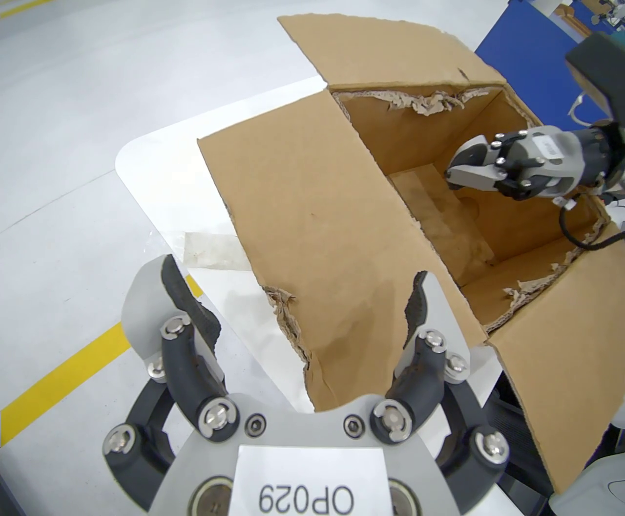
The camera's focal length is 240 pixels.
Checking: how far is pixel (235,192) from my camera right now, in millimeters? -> 163 millimeters
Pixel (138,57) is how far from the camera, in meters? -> 0.434 meters
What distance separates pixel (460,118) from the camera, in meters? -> 0.313 meters
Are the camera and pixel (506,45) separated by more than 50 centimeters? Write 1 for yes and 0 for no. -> 1
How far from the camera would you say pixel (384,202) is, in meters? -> 0.168 meters
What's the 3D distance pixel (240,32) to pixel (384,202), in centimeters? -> 65.8 centimeters
